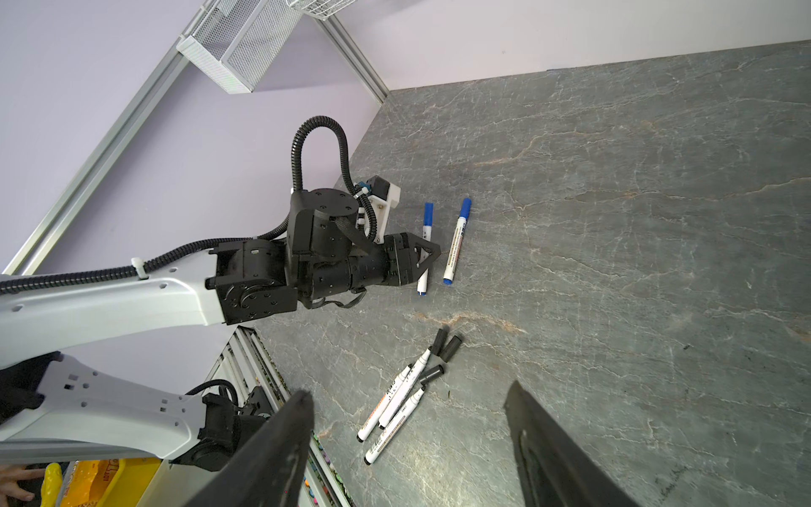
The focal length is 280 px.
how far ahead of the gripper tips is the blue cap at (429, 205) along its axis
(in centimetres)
42.2 cm
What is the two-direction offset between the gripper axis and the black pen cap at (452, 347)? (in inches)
right by 2.4 in; down by 8.0 in
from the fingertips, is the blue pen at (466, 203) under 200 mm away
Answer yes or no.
no
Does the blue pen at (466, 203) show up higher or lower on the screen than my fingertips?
higher
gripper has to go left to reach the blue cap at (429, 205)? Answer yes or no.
no
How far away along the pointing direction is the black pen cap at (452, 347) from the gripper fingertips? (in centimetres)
22.2 cm
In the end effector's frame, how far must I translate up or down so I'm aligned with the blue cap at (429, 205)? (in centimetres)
down by 8.4 cm
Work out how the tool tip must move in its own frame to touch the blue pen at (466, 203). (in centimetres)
right by 9.7 cm; down by 6.8 cm; forward by 38.3 cm
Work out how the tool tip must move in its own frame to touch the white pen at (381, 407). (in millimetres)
left by 37 mm; down by 290 mm; forward by 203 mm
